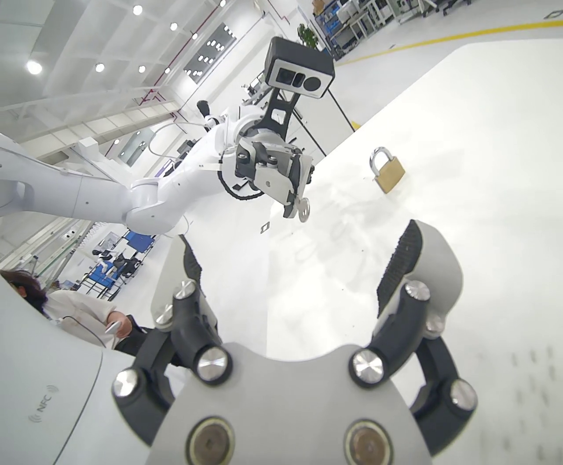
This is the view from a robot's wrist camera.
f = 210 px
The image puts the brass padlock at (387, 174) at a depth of 31 centimeters.
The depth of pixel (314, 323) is 26 centimeters.
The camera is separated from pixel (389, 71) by 261 centimeters.
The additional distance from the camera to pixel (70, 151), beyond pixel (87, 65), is 63 centimeters.
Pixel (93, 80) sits 386 centimeters from the camera.
